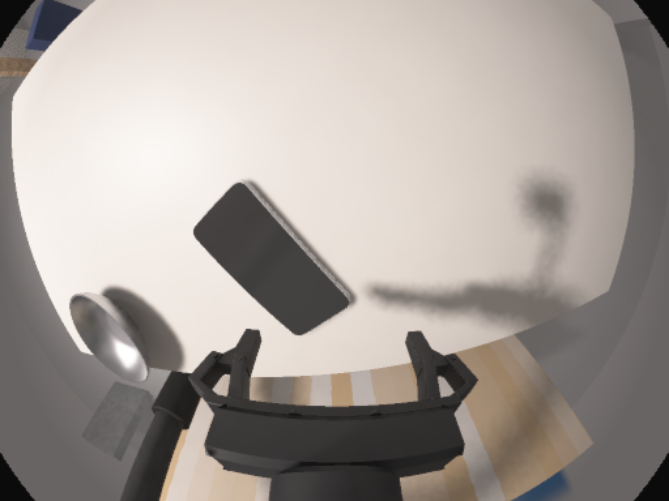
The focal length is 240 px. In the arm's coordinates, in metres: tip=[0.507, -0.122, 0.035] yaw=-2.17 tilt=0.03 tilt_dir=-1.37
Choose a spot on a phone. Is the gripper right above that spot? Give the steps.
Phone: at (269, 260)
Going straight down, the gripper lands at: (331, 271)
Offset right in the picture ≈ -0.056 m
Offset up in the picture ≈ 0.014 m
Picture right, in the arm's axes = (cos(yaw), sin(yaw)) = (cos(-2.17), sin(-2.17)) = (-0.564, -0.826)
Picture up, in the arm's axes = (-sin(yaw), cos(yaw)) = (0.826, -0.564)
Move = offset right · picture right + offset up · picture up = -0.056 · (-0.564, -0.826) + 0.014 · (0.826, -0.564) = (0.043, 0.038) m
Goal = tip + move = (0.507, -0.122) + (0.043, 0.038) = (0.550, -0.084) m
Distance to move = √(0.043² + 0.038²) = 0.057 m
Lined up (within 0.02 m)? 0.057 ≥ 0.02, so no
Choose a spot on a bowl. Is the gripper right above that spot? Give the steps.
Bowl: at (111, 335)
Going straight down, the gripper lands at: (331, 271)
Offset right in the picture ≈ -0.356 m
Offset up in the picture ≈ -0.129 m
Picture right, in the arm's axes = (cos(yaw), sin(yaw)) = (cos(-2.17), sin(-2.17)) = (-0.564, -0.826)
Picture up, in the arm's axes = (-sin(yaw), cos(yaw)) = (0.826, -0.564)
Move = offset right · picture right + offset up · picture up = -0.356 · (-0.564, -0.826) + (-0.129) · (0.826, -0.564) = (0.094, 0.367) m
Goal = tip + move = (0.507, -0.122) + (0.094, 0.367) = (0.601, 0.245) m
Distance to move = √(0.094² + 0.367²) = 0.379 m
Lined up (within 0.02 m)? 0.379 ≥ 0.02, so no
